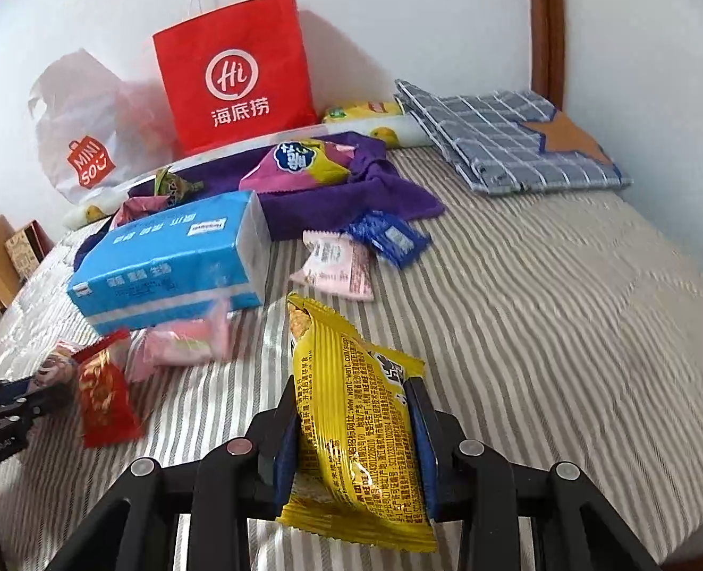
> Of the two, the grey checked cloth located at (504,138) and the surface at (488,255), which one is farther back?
The grey checked cloth located at (504,138).
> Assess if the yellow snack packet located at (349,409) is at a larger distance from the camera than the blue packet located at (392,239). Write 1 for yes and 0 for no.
0
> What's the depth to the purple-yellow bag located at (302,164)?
Approximately 289 millimeters.
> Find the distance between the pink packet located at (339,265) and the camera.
Approximately 217 millimeters.
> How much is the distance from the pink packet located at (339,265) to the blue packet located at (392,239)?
Approximately 48 millimeters.
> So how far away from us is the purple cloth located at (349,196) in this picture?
Approximately 266 millimeters.
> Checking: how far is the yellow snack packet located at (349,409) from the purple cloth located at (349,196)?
Approximately 210 millimeters.
